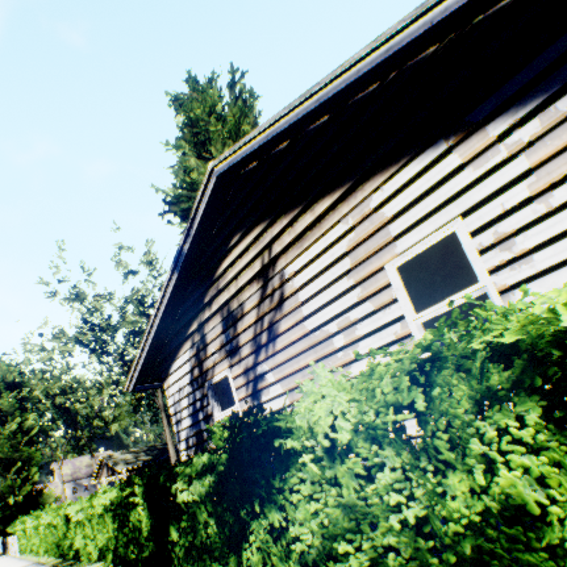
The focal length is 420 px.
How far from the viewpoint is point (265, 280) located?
24.3ft

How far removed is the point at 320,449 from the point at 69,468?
84.6 meters

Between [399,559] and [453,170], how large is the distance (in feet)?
12.9

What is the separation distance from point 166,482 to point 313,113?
5580 millimetres

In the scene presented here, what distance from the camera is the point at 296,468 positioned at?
4283 mm

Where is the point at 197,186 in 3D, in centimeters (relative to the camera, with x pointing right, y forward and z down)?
(-378, 1843, -406)

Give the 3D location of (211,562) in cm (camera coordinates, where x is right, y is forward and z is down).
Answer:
(-98, 518, 378)

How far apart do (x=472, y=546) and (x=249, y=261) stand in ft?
18.6

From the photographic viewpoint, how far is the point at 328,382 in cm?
399

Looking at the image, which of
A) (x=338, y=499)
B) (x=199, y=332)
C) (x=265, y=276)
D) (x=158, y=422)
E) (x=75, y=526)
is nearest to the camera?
(x=338, y=499)

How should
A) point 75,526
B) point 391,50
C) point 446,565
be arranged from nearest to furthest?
point 446,565, point 391,50, point 75,526

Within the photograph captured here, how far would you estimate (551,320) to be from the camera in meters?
2.70

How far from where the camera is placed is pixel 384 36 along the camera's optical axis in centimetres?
501

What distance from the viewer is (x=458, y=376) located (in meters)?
3.16

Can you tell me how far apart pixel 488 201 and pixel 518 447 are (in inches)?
111

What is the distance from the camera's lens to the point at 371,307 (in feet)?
18.8

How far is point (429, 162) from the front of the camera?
206 inches

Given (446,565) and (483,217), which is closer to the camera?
(446,565)

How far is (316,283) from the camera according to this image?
6476 millimetres

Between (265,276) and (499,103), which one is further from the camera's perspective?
(265,276)

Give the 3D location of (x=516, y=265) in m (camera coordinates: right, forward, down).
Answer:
(2.23, 4.48, -0.14)

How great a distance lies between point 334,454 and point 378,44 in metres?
4.34

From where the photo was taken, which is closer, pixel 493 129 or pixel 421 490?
pixel 421 490
